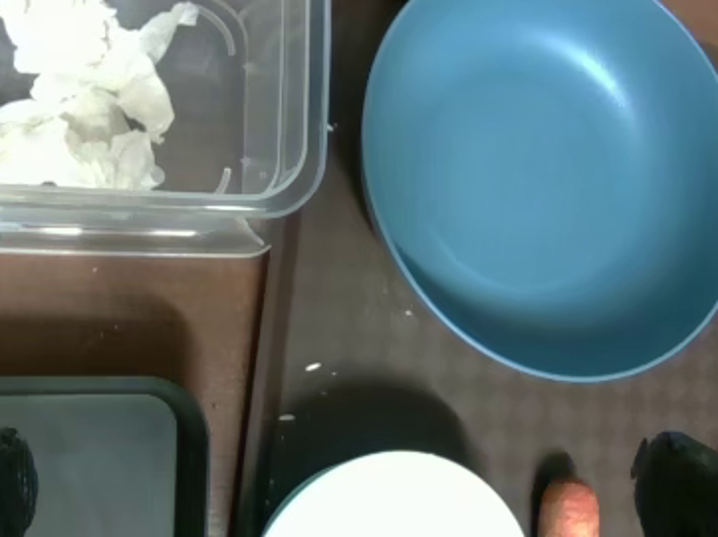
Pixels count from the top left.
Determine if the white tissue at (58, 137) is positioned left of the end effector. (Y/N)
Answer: Y
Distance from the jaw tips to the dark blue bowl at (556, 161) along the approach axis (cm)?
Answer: 25.8 centimeters
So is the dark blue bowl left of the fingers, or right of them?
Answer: right
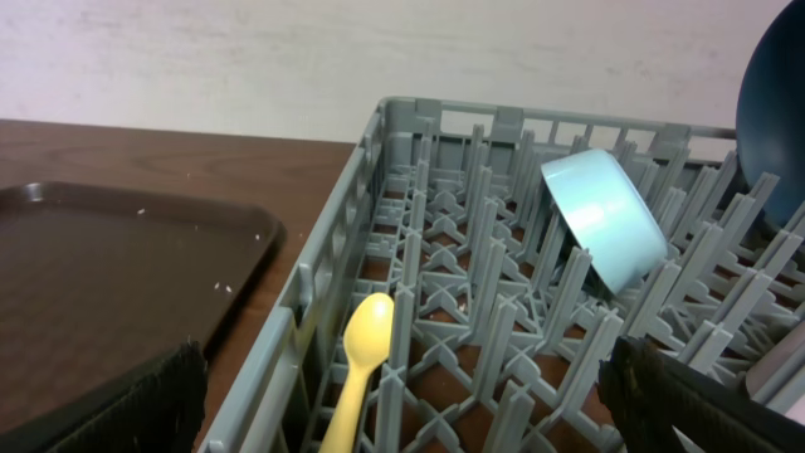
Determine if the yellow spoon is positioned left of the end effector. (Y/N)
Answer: Y
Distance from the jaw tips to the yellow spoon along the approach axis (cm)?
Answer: 13.0 centimeters
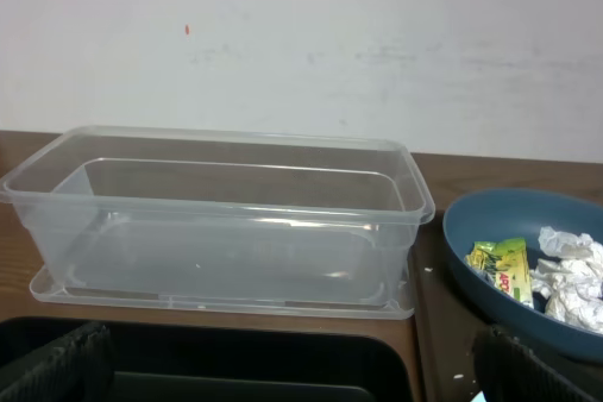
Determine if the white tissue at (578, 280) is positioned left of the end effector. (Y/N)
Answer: N
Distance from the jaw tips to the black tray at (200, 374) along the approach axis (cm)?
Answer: 11.7 centimeters
